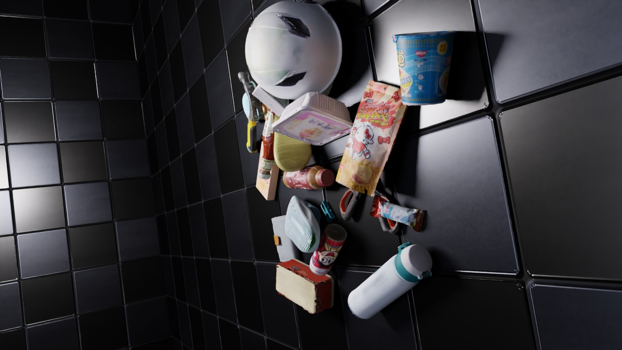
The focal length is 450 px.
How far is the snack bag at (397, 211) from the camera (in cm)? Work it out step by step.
Endpoints: (371, 208), (423, 227)
True span ≈ 10.3 cm
Span in pixels = √((423 - 371)² + (227 - 208)²) = 55 px
Depth = focal length × true span / span in pixels = 450 × 10.3 / 55 = 84.3 cm
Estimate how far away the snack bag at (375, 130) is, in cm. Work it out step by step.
Endpoints: (389, 84), (354, 190)
True span ≈ 21.4 cm
Span in pixels = √((389 - 354)² + (190 - 84)²) = 112 px
Depth = focal length × true span / span in pixels = 450 × 21.4 / 112 = 86.0 cm
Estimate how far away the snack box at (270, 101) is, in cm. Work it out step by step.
Endpoints: (254, 90), (284, 109)
True span ≈ 9.0 cm
Span in pixels = √((284 - 254)² + (109 - 90)²) = 36 px
Depth = focal length × true span / span in pixels = 450 × 9.0 / 36 = 112.5 cm
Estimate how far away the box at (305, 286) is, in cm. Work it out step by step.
Endpoints: (276, 273), (333, 300)
True span ≈ 16.1 cm
Span in pixels = √((333 - 276)² + (300 - 273)²) = 63 px
Depth = focal length × true span / span in pixels = 450 × 16.1 / 63 = 115.0 cm
